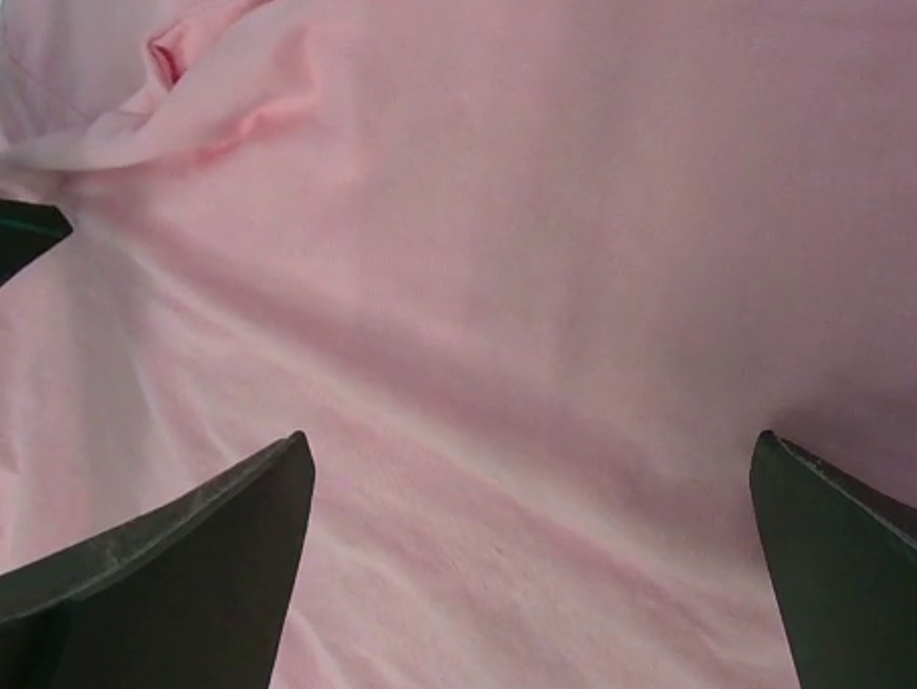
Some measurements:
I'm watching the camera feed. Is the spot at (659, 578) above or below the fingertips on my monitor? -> below
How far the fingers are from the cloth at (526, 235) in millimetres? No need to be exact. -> 58 mm
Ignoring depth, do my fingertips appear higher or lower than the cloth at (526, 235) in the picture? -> lower
